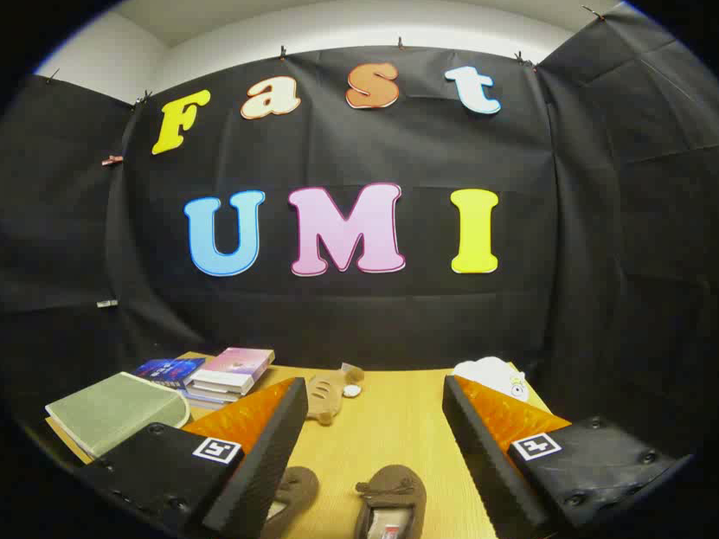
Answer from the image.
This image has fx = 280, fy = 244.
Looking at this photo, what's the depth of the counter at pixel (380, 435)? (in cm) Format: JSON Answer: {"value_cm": 47.4}
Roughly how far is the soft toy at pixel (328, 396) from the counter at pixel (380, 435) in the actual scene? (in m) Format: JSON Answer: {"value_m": 0.153}
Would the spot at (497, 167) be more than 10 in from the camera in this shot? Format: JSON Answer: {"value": true}
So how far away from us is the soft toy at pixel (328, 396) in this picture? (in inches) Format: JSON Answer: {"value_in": 22.2}
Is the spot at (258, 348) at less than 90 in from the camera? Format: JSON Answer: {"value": true}
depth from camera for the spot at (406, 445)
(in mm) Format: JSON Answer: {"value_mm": 434}
